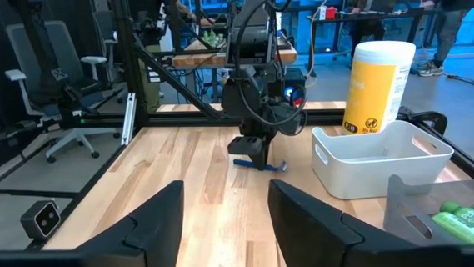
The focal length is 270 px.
[request] Moving forward 40 centimeters along where it's aimed, does the hand stay short of the green tube @ 456,226? Return a boolean.
[reply] False
[request] what sideways move puts the gripper in line with the green tube @ 456,226 (centimeters)? Round it.
[reply] 32 centimeters right
